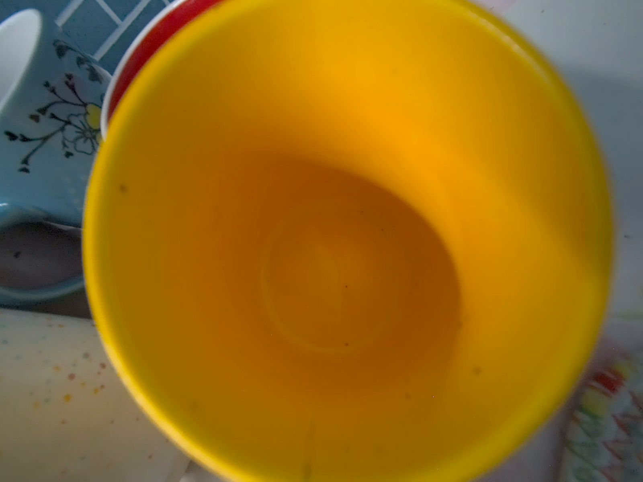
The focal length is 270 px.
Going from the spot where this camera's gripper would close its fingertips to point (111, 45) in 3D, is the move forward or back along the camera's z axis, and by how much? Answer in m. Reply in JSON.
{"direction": "forward", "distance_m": 0.233}

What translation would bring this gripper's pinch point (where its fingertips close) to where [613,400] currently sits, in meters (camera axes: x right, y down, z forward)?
(0.108, 0.000, 0.005)

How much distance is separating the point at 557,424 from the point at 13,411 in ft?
0.58

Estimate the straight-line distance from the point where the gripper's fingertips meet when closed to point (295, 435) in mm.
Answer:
41

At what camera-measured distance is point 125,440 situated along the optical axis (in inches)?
3.62

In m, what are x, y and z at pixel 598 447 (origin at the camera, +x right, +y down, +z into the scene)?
(0.097, 0.068, 0.095)

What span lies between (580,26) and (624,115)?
56 millimetres

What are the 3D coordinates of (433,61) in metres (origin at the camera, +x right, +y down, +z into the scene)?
(0.020, -0.030, 0.051)

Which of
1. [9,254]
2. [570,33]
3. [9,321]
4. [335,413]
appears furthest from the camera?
[570,33]

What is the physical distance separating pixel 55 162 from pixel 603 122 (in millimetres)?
242

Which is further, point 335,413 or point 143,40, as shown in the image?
point 143,40

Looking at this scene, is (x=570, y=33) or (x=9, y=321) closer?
(x=9, y=321)

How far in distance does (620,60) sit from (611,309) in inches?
4.56

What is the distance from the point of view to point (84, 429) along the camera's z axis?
0.269ft

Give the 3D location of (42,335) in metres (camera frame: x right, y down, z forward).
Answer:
(-0.094, 0.030, 0.088)

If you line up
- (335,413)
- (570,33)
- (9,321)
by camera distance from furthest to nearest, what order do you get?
(570,33), (9,321), (335,413)

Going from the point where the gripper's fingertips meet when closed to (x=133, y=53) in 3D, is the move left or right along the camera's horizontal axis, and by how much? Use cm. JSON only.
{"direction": "left", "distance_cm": 7.1}

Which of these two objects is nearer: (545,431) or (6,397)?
(6,397)

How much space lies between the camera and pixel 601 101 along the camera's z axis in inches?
5.30

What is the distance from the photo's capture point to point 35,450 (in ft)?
0.23

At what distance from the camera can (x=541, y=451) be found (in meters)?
0.10

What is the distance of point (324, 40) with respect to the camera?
5.1 centimetres

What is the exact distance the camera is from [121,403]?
9.3 centimetres

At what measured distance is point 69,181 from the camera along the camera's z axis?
0.12 metres

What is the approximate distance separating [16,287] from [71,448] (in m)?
0.08

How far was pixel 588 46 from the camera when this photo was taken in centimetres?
14.6

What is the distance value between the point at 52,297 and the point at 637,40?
30.3 cm
